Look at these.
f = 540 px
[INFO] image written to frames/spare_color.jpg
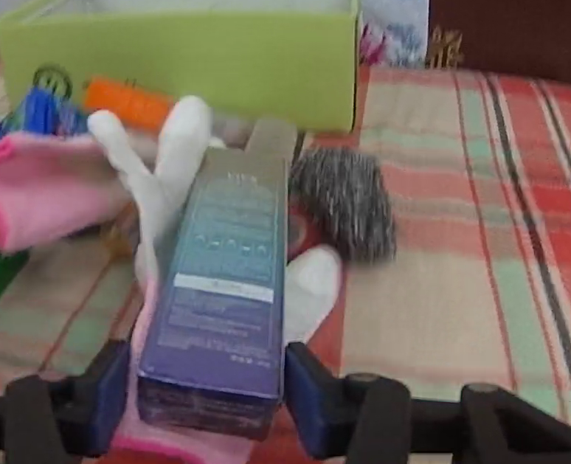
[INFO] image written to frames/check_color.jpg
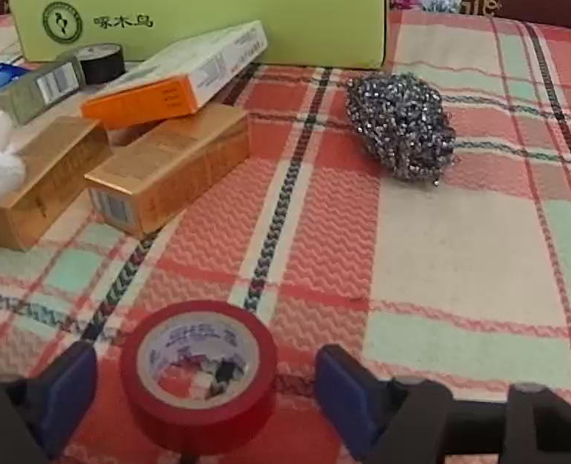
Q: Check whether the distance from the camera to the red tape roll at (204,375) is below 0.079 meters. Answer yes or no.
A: no
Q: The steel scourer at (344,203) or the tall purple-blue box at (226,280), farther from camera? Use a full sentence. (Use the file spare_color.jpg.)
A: Ranking the steel scourer at (344,203) and the tall purple-blue box at (226,280) by depth, the farther comes out as the steel scourer.
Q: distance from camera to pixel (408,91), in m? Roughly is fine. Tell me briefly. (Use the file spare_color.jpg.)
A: The distance from the camera to pixel (408,91) is 0.44 meters.
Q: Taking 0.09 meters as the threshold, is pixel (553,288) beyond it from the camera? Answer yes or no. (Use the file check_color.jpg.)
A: yes
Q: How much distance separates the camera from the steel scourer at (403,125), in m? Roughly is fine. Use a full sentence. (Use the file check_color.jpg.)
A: From where the picture was taken, the steel scourer at (403,125) is about 0.23 meters away.
